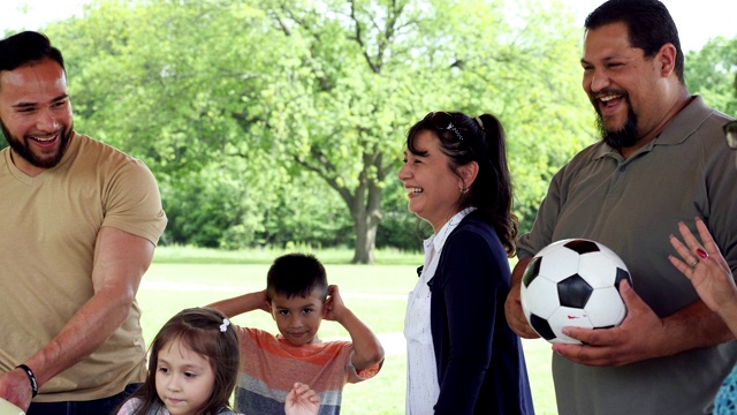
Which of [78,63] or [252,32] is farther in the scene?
[78,63]

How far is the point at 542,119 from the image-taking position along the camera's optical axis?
973 inches

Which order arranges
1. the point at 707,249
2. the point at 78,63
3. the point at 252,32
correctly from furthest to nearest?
the point at 78,63, the point at 252,32, the point at 707,249

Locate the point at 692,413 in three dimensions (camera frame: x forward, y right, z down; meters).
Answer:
(2.45, 0.81, 0.52)

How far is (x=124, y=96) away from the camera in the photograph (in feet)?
84.7

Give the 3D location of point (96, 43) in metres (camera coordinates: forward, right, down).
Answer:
(28.52, -7.96, -4.79)

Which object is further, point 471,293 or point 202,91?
point 202,91

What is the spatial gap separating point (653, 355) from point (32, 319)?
1.88 m

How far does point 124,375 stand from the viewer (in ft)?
10.4

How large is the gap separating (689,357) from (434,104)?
2142 cm

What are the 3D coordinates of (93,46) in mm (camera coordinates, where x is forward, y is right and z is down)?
(28453, -8006, -4683)

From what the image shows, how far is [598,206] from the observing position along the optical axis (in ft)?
8.97

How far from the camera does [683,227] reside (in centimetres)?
222

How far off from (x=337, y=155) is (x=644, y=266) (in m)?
21.9

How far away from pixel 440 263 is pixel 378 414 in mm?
4657

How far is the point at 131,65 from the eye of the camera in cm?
2553

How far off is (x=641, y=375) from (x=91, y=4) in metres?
28.1

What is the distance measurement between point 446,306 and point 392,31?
938 inches

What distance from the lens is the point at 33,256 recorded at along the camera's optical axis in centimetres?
306

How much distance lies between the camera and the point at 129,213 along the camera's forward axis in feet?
10.1

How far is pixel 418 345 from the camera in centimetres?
287

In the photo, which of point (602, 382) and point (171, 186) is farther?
point (171, 186)

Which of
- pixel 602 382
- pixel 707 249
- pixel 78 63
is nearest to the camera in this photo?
pixel 707 249
